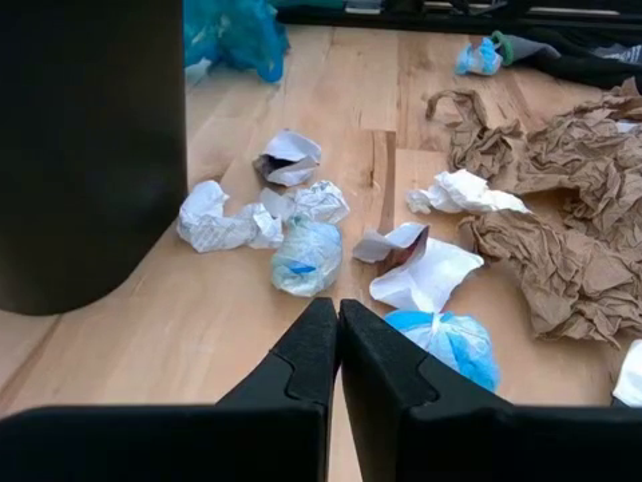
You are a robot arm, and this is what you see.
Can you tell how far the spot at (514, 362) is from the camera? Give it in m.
around 0.220 m
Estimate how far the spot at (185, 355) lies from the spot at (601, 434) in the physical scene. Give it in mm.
around 205 mm
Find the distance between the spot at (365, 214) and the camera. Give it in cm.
around 30.6 cm
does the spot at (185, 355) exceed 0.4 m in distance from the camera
no
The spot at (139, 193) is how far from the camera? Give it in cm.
around 24.3 cm
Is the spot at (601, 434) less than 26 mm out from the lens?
no
